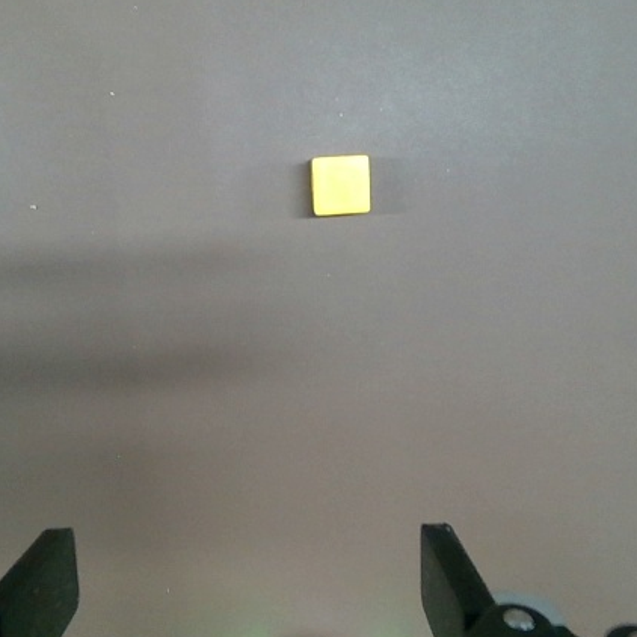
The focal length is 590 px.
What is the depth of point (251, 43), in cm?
52.8
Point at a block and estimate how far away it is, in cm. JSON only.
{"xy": [338, 177], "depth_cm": 51.9}
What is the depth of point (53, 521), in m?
0.662
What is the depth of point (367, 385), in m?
0.613
